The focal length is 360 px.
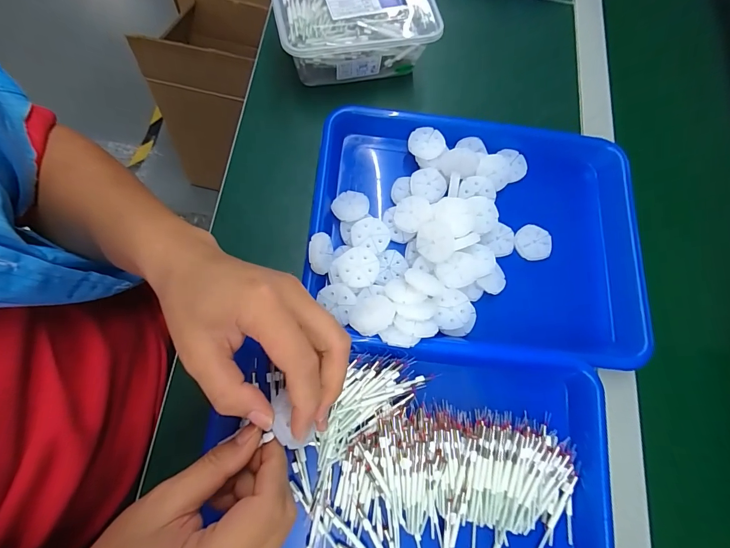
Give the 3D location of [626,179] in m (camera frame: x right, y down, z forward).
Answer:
(0.285, -0.103, 0.393)

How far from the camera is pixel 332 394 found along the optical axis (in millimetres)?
242

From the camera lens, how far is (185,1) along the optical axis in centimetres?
79.6

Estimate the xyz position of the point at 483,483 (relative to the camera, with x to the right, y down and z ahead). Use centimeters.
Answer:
(9.4, 16.6, 29.1)

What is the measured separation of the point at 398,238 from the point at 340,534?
265 millimetres

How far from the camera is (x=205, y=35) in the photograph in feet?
2.90

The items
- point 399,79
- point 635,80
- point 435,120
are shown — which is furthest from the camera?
point 635,80

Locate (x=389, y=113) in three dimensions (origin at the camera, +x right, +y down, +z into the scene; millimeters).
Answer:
(26, -174, 383)

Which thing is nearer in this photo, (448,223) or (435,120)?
(448,223)

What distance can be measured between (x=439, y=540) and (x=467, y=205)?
0.941 feet

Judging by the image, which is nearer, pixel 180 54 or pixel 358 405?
pixel 358 405

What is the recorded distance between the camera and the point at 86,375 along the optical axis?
1.039 ft

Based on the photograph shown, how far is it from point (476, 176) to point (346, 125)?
0.490 feet

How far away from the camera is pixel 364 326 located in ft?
0.98

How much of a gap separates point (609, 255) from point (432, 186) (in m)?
0.22

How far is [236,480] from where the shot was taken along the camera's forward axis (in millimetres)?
247

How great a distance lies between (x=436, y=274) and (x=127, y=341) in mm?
324

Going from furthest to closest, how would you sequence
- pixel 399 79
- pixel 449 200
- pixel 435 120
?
pixel 399 79 → pixel 435 120 → pixel 449 200

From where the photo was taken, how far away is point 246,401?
22.3cm

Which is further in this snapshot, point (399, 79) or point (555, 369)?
point (399, 79)

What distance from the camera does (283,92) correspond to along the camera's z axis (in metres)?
0.41

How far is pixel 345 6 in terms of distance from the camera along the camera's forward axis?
1.228 feet

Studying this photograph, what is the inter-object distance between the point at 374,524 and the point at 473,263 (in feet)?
0.78
